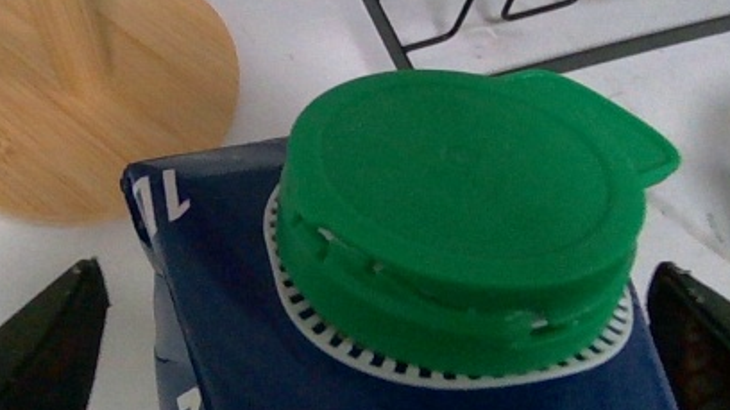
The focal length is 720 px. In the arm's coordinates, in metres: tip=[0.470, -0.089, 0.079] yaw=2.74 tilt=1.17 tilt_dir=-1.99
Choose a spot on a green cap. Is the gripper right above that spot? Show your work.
Green cap: at (467, 213)
Going straight down, the gripper lands at: (359, 267)
Offset right in the picture: about 0.003 m
Offset up in the picture: about -0.014 m, after correcting for the viewing angle (in raw pixels, the point is above the landing spot)
Picture right, in the arm's axes = (cos(yaw), sin(yaw)) = (cos(2.74), sin(2.74)) = (-0.920, 0.391)
Picture up, in the arm's axes = (-sin(yaw), cos(yaw)) = (-0.391, -0.920)
Move = offset right * picture right + offset up * picture up = 0.003 * (-0.920, 0.391) + (-0.014) * (-0.391, -0.920) = (0.003, 0.014) m
Goal = tip + move = (0.470, -0.089) + (0.003, 0.014) = (0.473, -0.075) m
Length of the move = sqrt(0.003^2 + 0.014^2) = 0.014 m
Lined up (within 0.02 m)? 0.014 < 0.02, so yes
